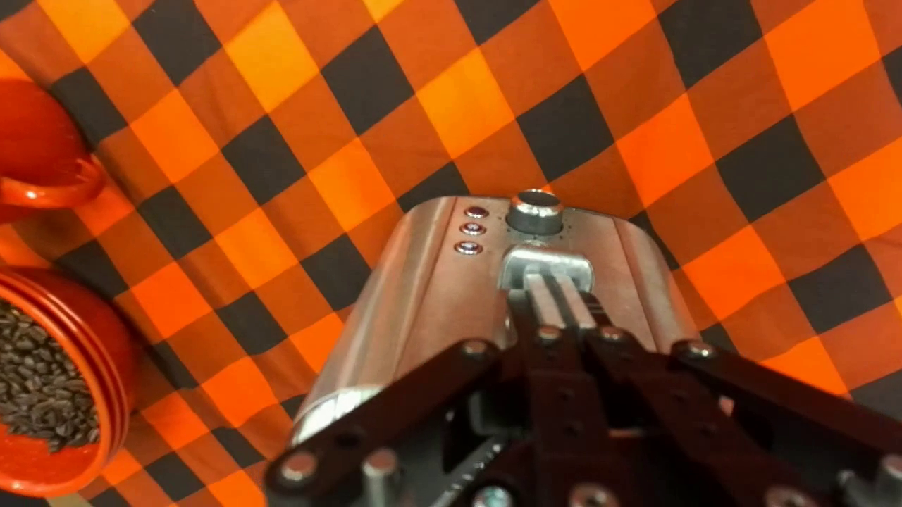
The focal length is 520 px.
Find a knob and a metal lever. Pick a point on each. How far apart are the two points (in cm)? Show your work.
Knob: pixel (535, 212), depth ~ 21.8 cm
Metal lever: pixel (546, 259), depth ~ 17.6 cm
Offset in the image plane ~ 2.0 cm
Depth offset = 21.8 - 17.6 = 4.2 cm
Straight-line distance = sqrt(offset in the image plane**2 + depth offset**2) = sqrt(2.0**2 + 4.2**2) = 4.7 cm
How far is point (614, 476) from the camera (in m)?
0.076
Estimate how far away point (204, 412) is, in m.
0.384
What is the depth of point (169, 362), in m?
0.371
